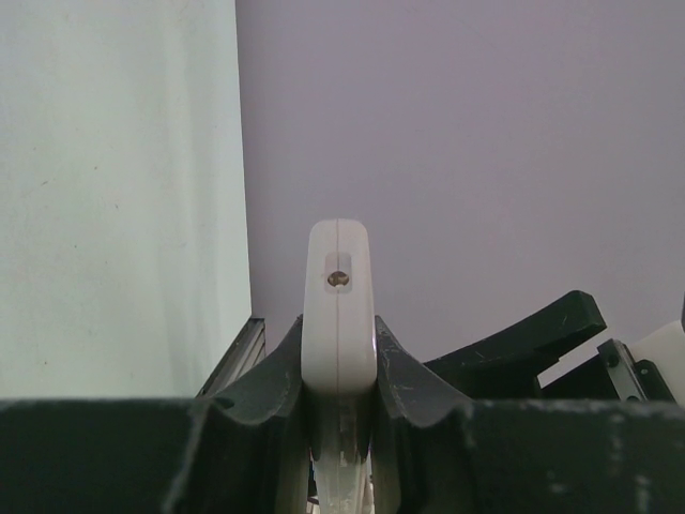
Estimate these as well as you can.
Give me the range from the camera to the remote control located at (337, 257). 11.1 centimeters
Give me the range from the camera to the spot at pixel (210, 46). 49.4 centimeters
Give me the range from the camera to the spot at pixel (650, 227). 71.8 centimeters
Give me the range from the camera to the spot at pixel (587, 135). 68.9 centimeters
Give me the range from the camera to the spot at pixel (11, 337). 19.9 centimeters
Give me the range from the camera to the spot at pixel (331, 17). 66.9 centimeters
